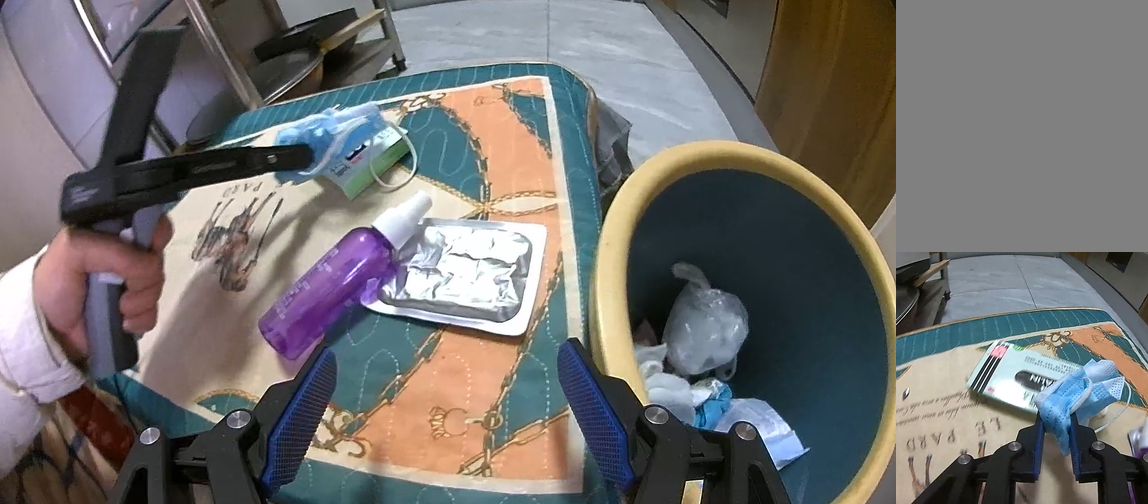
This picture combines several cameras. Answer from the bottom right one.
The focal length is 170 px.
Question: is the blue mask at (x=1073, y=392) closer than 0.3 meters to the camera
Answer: Yes.

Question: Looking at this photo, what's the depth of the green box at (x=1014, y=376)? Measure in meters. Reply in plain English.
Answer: Along the camera's viewing axis, the green box at (x=1014, y=376) is 0.165 meters out.

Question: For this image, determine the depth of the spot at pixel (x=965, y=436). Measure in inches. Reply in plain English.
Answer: Seen from the camera, the spot at pixel (x=965, y=436) lies at a depth of 5.8 inches.

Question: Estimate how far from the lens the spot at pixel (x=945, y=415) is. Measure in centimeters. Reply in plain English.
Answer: In camera coordinates, the spot at pixel (x=945, y=415) has a depth of 15.6 centimeters.

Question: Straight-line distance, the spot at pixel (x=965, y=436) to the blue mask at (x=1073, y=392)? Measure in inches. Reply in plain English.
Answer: A straight line from the spot at pixel (x=965, y=436) to the blue mask at (x=1073, y=392) would be 4.3 inches long.

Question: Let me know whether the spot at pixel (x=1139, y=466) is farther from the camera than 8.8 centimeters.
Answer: No.

